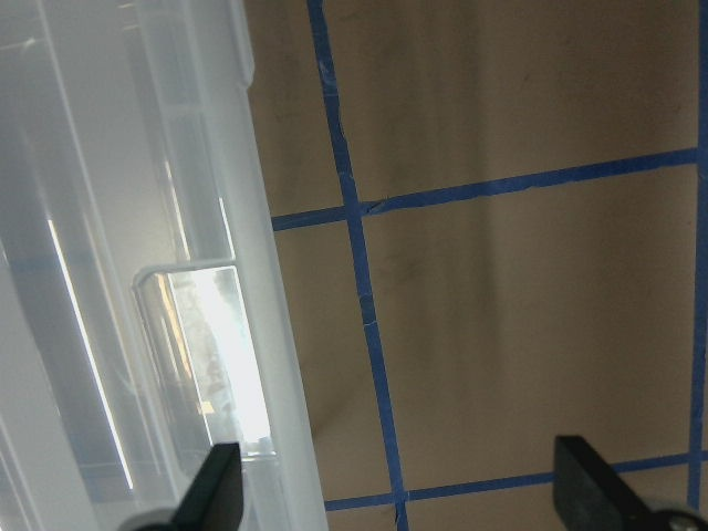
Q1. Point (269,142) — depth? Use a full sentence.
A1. The estimated depth of point (269,142) from the camera is 13.3 inches.

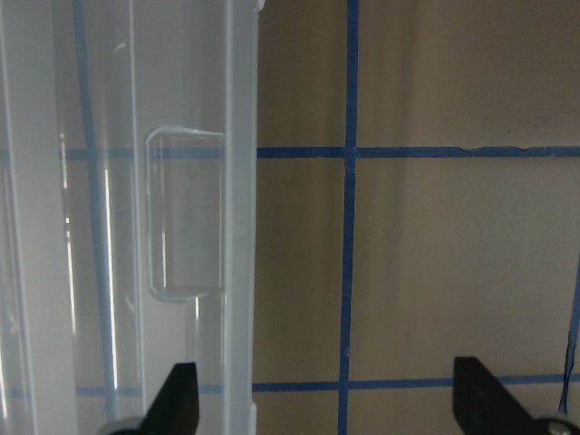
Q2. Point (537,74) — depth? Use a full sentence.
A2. The estimated depth of point (537,74) from the camera is 15.3 inches.

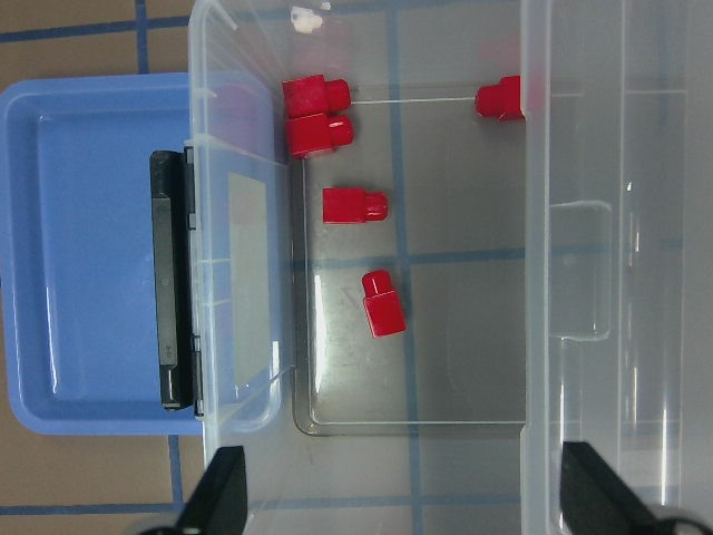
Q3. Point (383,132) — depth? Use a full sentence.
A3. The estimated depth of point (383,132) from the camera is 18.8 inches.

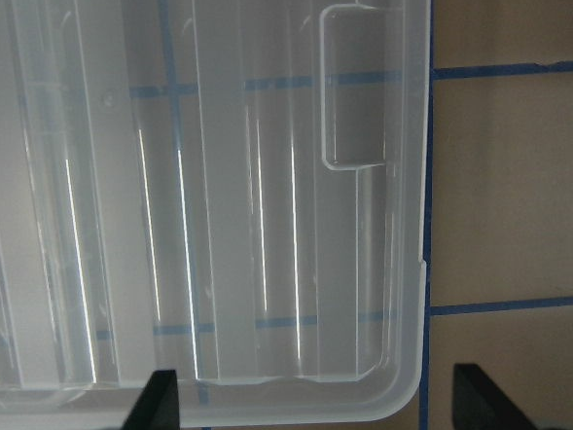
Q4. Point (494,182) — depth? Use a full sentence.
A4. The estimated depth of point (494,182) from the camera is 17.8 inches.

